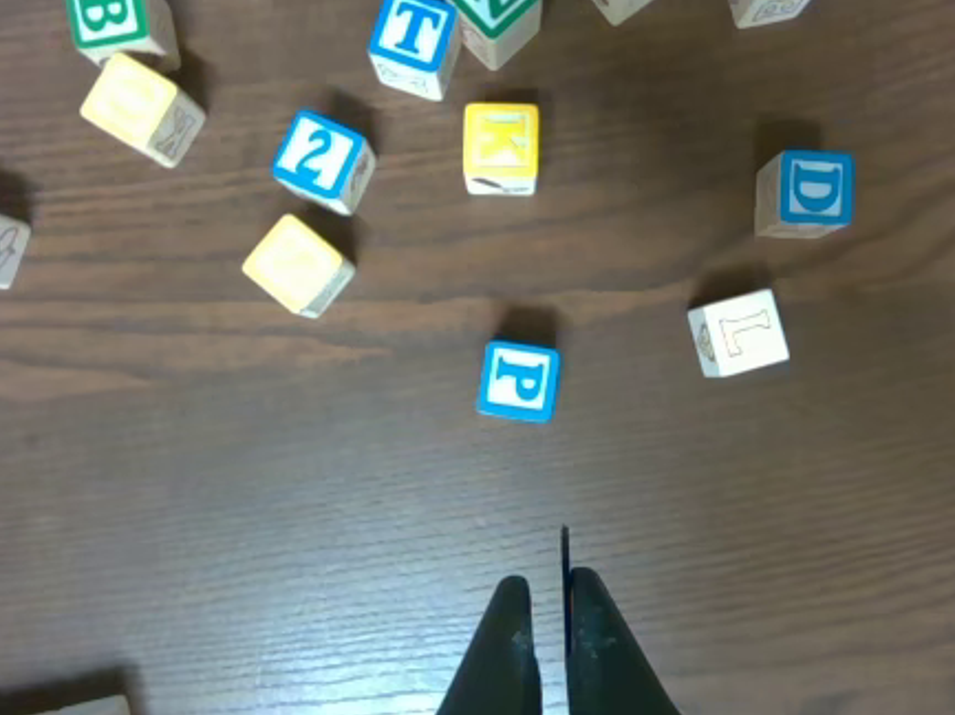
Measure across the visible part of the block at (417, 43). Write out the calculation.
Real size ≈ 3.4 cm
Opposite edges: (376, 30), (456, 57)
Apparent size = √((456 - 376)² + (57 - 30)²) = 84 px
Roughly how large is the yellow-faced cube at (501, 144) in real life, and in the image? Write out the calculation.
Real size ≈ 3.5 cm
Opposite edges: (501, 104), (501, 193)
Apparent size = 193 - 104 = 89 px
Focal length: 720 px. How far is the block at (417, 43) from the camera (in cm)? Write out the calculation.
Depth = focal length × real size / apparent size = 720 × 3.4 / 84 = 29.1 cm
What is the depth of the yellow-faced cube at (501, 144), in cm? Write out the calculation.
Depth = focal length × real size / apparent size = 720 × 3.5 / 89 = 28.3 cm
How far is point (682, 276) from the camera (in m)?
0.327
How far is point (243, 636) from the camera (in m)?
0.316
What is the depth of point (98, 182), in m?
0.317
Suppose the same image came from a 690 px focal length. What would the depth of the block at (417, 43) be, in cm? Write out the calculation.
Depth = focal length × real size / apparent size = 690 × 3.4 / 84 = 27.9 cm
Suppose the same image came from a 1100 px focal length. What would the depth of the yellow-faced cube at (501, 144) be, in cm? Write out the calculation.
Depth = focal length × real size / apparent size = 1100 × 3.5 / 89 = 43.3 cm
